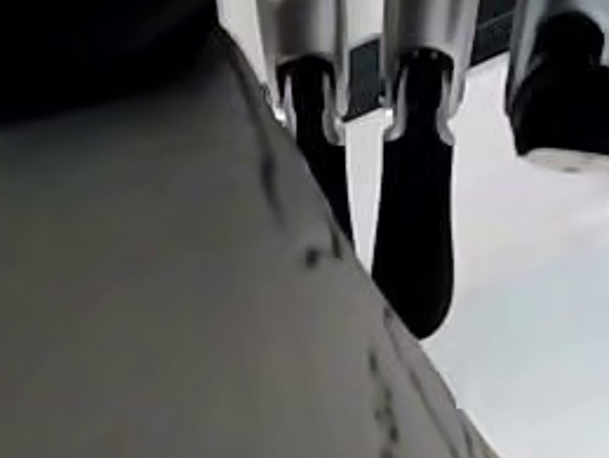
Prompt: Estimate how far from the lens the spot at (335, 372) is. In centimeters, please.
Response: 7.8 cm.

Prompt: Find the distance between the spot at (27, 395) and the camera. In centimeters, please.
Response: 5.4 cm.

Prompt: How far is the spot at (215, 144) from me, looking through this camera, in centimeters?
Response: 6.9 cm.

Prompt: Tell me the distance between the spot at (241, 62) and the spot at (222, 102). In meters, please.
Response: 0.008 m.

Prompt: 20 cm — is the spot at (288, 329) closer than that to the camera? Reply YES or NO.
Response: YES.

